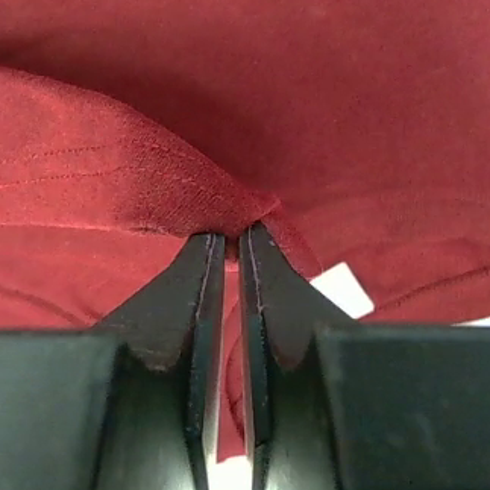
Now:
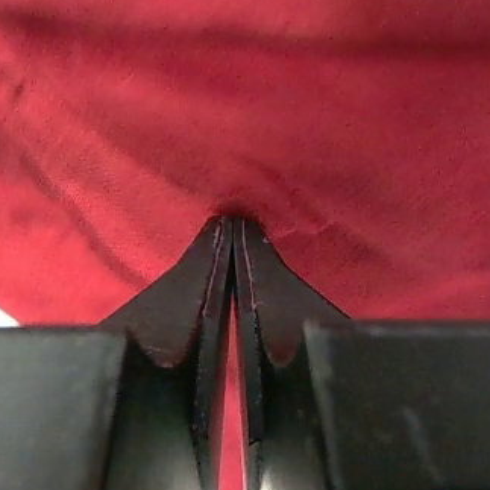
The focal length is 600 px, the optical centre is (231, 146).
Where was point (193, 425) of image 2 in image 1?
on the gripper
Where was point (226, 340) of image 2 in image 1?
on the gripper
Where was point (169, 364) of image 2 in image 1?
on the gripper
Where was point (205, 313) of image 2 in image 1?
on the gripper
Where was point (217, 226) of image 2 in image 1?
on the gripper
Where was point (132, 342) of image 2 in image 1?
on the gripper
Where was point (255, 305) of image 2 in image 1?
on the gripper
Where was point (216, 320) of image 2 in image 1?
on the gripper
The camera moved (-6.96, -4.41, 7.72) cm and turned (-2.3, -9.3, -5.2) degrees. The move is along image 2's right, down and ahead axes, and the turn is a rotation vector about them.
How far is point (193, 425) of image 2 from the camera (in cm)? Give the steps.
In image 1: it moves with the camera, so can't triangulate
Depth by eye ≈ 5.1 cm
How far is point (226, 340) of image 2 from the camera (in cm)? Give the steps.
In image 1: it moves with the camera, so can't triangulate
Depth by eye ≈ 9.2 cm
